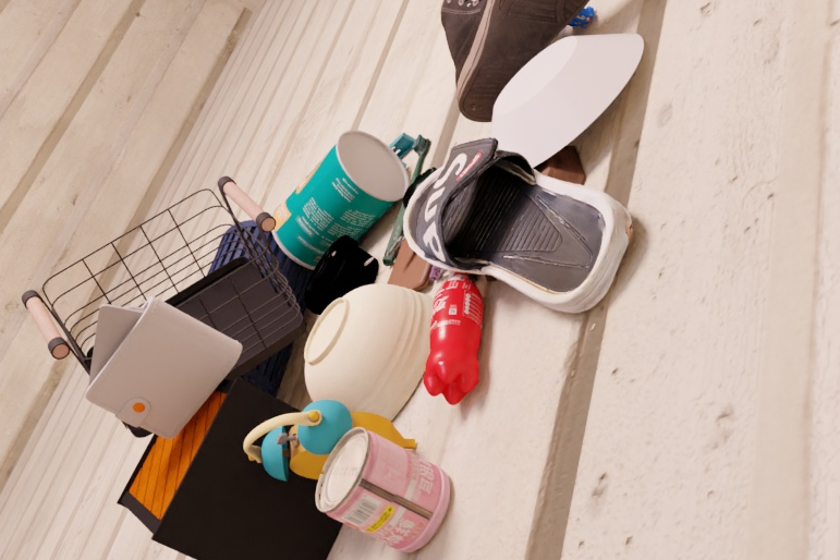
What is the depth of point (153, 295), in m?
0.953
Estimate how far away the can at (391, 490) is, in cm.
72.2
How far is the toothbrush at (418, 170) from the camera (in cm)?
111.6
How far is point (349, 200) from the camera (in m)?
1.123
